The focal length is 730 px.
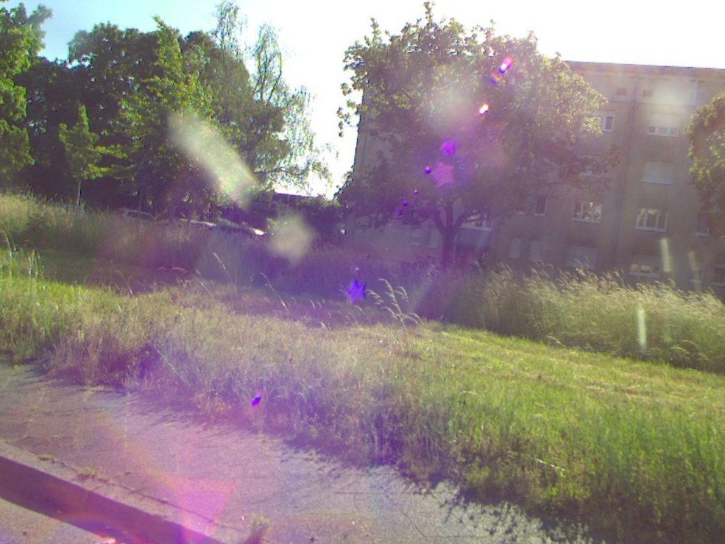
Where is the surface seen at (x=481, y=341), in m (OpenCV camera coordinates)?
(1.86, 1.03, 11.32)

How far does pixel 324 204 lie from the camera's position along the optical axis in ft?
153

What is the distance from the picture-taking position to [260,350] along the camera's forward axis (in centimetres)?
737

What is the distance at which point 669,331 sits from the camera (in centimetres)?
1258

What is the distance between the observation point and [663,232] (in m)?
41.7

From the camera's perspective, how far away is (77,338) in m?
6.94

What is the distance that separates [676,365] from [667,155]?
33.5 metres

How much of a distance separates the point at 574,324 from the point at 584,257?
32.1 metres

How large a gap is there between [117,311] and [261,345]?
6.34 ft

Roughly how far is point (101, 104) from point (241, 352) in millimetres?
58749

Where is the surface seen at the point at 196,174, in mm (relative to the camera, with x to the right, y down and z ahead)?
(-5121, -2921, 22516)

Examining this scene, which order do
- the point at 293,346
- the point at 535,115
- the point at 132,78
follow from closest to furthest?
the point at 293,346 → the point at 535,115 → the point at 132,78

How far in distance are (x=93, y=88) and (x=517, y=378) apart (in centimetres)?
6232

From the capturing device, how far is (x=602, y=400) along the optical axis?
7.76 metres

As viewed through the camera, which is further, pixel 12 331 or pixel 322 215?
pixel 322 215

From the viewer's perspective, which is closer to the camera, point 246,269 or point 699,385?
point 699,385

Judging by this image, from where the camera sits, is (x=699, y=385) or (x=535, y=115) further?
(x=535, y=115)

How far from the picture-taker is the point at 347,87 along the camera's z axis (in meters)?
32.1

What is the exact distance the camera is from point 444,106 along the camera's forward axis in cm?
3098

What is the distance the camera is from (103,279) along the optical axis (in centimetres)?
1227

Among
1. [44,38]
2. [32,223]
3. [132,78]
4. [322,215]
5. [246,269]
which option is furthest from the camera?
[132,78]

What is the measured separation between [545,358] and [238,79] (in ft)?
152

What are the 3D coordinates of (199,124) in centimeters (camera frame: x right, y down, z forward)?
(-505, -441, 2240)
